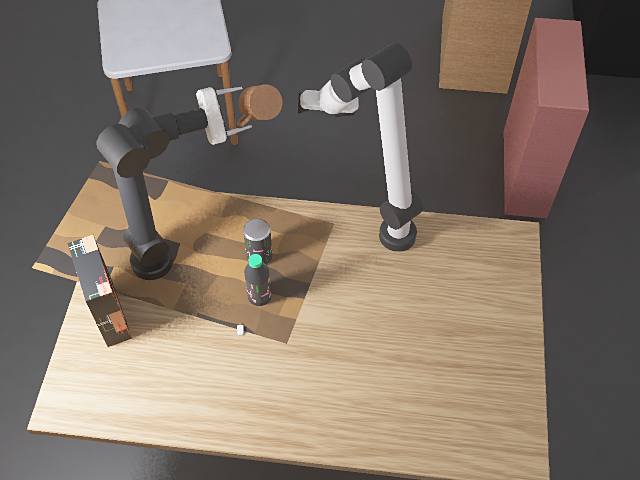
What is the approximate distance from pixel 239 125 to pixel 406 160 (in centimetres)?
39.2

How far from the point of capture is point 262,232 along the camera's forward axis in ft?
6.390

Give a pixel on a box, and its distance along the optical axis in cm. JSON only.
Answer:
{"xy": [99, 290], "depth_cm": 174.4}

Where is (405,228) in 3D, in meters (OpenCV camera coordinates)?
(0.213, -0.029, 2.014)

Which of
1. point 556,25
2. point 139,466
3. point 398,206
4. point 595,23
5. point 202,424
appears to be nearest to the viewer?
point 202,424

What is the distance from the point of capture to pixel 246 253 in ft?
6.637

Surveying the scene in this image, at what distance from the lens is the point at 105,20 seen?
2.875 meters

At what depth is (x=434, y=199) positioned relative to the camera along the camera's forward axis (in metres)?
2.998

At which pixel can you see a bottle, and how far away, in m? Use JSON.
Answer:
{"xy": [257, 281], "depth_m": 1.878}

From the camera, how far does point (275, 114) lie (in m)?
1.850

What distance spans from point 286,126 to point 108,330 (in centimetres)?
154.3

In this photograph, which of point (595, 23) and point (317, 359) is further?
point (595, 23)

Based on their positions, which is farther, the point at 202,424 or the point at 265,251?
the point at 265,251

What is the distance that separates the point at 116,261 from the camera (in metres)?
2.047

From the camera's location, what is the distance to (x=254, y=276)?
1.871 m

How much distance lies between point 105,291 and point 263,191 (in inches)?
52.53

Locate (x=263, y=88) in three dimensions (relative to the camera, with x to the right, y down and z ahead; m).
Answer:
(-0.128, -0.344, 1.831)

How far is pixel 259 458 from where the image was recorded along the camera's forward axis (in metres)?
1.771

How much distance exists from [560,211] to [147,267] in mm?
1640
